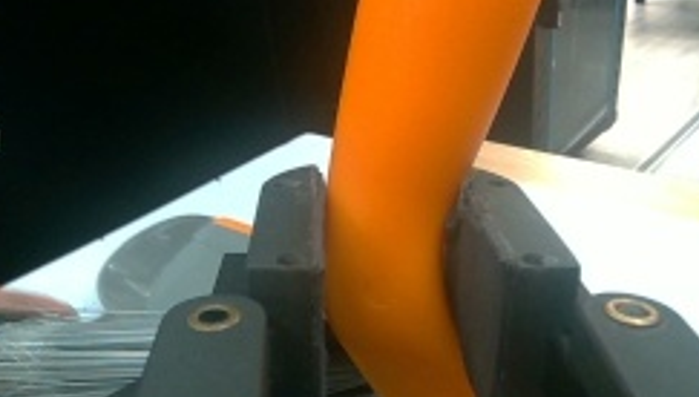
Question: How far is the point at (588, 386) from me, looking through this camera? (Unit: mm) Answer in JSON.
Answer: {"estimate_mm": 69}

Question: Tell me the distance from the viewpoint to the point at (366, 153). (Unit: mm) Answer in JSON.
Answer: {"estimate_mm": 87}

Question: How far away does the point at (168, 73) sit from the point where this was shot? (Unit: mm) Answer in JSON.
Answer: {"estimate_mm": 925}

